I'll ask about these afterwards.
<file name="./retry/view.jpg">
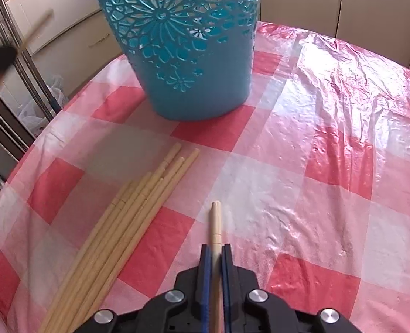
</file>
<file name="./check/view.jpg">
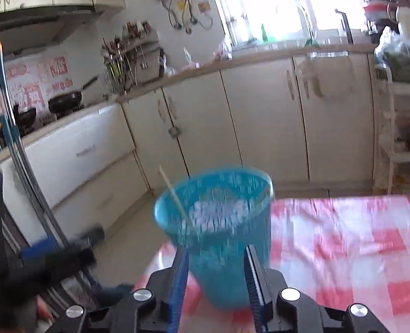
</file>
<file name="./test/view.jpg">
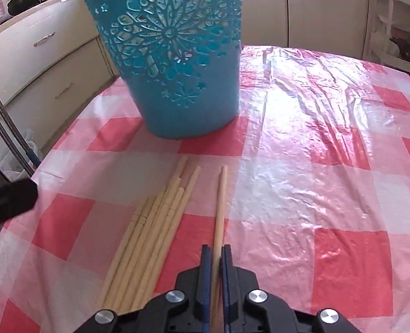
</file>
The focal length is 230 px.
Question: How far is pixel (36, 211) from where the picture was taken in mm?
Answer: 173

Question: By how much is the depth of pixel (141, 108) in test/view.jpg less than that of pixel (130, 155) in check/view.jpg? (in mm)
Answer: 1300

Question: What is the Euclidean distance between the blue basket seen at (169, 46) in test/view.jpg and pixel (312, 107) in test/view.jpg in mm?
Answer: 154

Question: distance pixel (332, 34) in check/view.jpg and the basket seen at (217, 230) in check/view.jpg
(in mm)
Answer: 1655

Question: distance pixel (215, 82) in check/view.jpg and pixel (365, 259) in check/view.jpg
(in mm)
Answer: 1059

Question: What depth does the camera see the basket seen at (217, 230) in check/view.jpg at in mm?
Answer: 193

